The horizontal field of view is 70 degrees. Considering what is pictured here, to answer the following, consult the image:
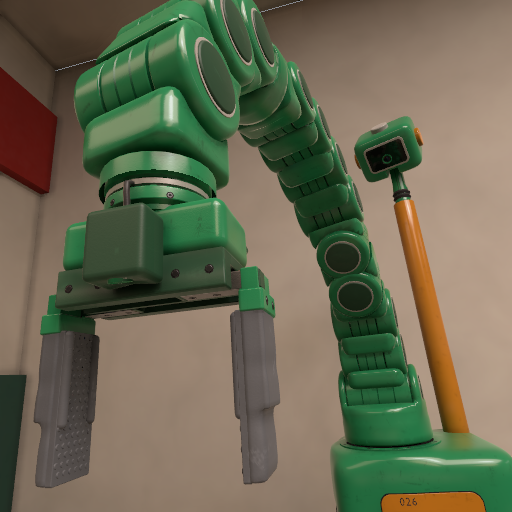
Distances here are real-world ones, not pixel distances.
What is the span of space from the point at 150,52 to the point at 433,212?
1.560m

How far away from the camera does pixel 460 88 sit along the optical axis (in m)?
1.683

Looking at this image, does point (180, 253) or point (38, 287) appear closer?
point (180, 253)

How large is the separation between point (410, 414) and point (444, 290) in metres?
0.907

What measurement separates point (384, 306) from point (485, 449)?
28.2cm

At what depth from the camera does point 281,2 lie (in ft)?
6.781

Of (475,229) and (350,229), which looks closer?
(350,229)

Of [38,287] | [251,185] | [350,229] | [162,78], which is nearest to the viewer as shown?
[162,78]

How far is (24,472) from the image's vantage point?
5.334 ft

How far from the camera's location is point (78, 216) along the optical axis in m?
1.980

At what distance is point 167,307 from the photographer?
0.220 meters

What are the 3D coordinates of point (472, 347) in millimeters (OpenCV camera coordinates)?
(803, 340, 1365)

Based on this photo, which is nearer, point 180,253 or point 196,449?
point 180,253

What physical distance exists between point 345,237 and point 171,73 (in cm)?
49.0

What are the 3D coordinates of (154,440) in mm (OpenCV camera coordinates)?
(-424, 770, 1535)

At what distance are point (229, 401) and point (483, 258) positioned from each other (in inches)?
45.86

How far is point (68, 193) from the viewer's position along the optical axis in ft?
6.709

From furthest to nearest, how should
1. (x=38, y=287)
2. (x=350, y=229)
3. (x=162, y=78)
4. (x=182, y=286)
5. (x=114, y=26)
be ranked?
(x=114, y=26), (x=38, y=287), (x=350, y=229), (x=162, y=78), (x=182, y=286)

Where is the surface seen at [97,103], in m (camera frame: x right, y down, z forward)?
(-0.097, -0.094, 0.226)

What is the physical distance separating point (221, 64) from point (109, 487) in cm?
177.7

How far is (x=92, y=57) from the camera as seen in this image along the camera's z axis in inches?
90.80

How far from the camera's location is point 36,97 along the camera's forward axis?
2.171 m

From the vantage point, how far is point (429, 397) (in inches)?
53.13
